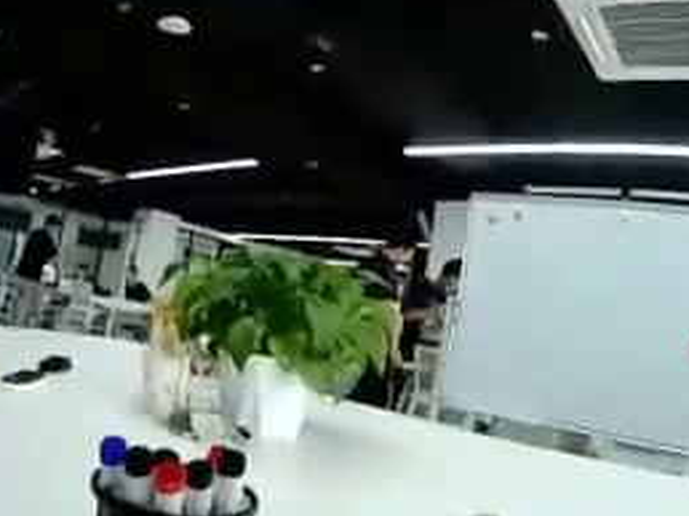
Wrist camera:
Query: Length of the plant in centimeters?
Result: It's about 35.9cm long.
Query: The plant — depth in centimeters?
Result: Somewhere near 82.1cm.
